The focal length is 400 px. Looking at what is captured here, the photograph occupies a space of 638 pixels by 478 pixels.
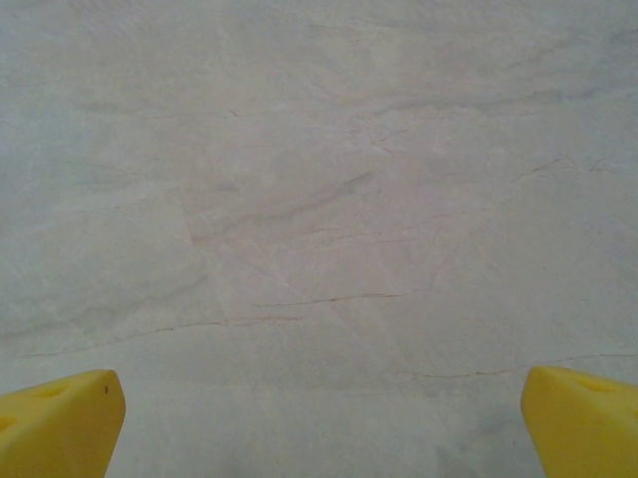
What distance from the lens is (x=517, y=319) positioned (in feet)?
0.50

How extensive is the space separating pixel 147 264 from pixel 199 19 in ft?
0.74

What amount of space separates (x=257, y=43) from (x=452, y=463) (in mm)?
276

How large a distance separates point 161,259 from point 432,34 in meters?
0.23

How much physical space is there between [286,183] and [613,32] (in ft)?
0.80

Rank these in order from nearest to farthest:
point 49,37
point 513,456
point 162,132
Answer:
point 513,456
point 162,132
point 49,37

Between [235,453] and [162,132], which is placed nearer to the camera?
[235,453]

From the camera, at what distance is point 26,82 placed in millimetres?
273

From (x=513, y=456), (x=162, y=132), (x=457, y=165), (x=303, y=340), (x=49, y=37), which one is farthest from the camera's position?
(x=49, y=37)

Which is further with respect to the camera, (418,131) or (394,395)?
(418,131)

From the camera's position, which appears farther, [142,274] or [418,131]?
[418,131]

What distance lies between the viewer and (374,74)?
0.25 metres

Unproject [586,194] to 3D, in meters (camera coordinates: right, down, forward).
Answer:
(0.125, -0.021, 0.186)

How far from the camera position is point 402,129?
221 millimetres

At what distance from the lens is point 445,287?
0.16 meters

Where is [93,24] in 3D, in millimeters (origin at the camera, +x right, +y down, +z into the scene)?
(-181, -172, 316)

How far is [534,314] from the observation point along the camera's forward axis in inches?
6.09

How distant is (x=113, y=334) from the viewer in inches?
6.36

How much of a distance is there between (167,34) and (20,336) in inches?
9.42

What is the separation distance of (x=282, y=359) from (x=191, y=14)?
291 mm

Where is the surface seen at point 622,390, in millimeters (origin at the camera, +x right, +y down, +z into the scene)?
(58, 29, 76)

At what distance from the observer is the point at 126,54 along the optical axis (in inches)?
11.31

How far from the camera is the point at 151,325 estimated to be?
16.3 centimetres
